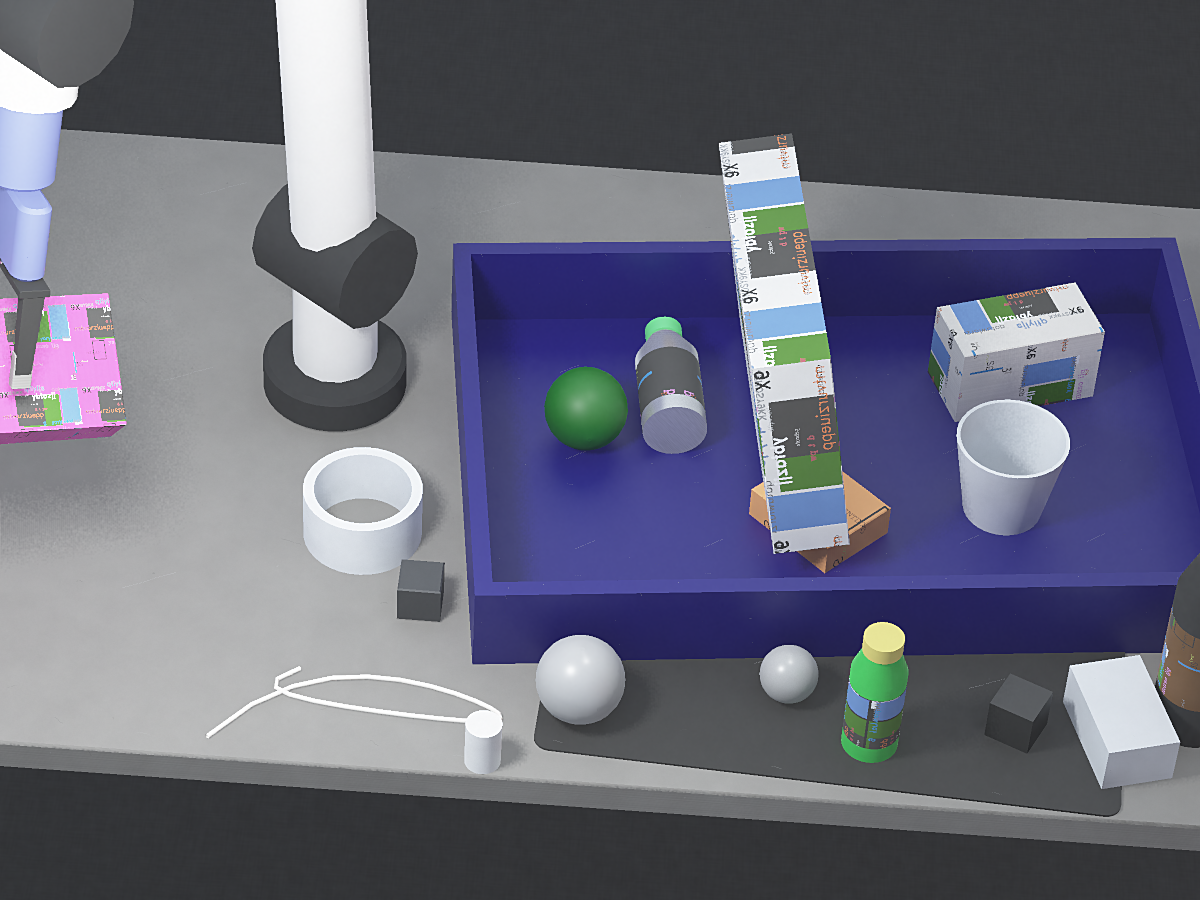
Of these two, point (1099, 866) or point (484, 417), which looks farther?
point (1099, 866)

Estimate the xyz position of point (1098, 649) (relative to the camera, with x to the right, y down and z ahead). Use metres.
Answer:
(0.382, 0.153, 2.981)

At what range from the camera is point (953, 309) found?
10.333 feet

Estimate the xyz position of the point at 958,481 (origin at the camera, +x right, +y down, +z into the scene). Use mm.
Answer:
(287, 25, 3111)

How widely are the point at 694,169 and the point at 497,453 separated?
133.9 centimetres

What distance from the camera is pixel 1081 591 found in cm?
293.5

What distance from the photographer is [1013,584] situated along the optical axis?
2929 mm

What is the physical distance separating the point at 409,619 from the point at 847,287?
0.506 meters

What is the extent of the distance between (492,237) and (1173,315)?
1.896 ft

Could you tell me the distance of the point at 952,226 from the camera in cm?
334.2

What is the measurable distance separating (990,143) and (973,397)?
1.351m

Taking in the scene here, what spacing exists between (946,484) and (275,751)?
23.62 inches

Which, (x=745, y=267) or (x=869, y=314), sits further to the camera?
(x=869, y=314)

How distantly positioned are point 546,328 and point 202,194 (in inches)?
13.21

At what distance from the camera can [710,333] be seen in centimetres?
322.4

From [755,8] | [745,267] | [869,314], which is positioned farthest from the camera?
[755,8]

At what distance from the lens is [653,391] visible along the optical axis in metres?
3.102

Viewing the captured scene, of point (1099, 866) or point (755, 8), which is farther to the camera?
point (755, 8)

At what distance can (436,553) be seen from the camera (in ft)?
9.936

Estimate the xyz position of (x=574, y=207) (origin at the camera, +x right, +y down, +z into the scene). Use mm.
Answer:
(-22, -208, 3336)

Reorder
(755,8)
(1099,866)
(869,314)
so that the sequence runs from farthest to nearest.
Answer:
(755,8) → (1099,866) → (869,314)

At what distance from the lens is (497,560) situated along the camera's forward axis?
3022 millimetres

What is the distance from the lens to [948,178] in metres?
4.405
